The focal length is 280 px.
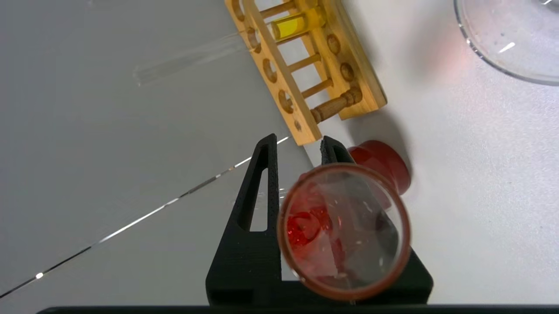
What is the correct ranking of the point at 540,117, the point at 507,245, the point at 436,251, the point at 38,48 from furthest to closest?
1. the point at 38,48
2. the point at 436,251
3. the point at 507,245
4. the point at 540,117

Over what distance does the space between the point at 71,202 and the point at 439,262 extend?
18.36 inches

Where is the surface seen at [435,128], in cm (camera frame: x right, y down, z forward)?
(13.5, -2.2, 23.7)

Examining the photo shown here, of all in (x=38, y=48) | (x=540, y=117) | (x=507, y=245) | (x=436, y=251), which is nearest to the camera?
(x=540, y=117)

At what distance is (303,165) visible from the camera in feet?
1.58

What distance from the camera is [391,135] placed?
28.5 cm

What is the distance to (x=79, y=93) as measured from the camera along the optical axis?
0.38 metres

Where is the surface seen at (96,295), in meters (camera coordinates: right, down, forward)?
(-0.243, 0.190, 0.376)

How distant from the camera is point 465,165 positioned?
23.0 centimetres

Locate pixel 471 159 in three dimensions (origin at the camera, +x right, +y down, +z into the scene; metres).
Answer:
(0.155, 0.004, 0.224)

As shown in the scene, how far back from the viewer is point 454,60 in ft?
0.64

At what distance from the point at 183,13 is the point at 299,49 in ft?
0.67

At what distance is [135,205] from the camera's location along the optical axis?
1.296 feet

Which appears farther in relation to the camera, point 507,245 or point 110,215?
point 110,215

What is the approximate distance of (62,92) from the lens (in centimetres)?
37.2

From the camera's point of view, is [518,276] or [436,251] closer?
[518,276]

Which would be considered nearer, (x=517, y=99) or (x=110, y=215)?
(x=517, y=99)

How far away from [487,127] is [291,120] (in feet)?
0.49

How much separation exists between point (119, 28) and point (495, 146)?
18.18 inches

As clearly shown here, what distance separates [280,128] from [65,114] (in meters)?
0.30

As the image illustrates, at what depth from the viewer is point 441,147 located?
0.24 metres

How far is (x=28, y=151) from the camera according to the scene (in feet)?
1.18

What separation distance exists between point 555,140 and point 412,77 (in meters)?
0.10
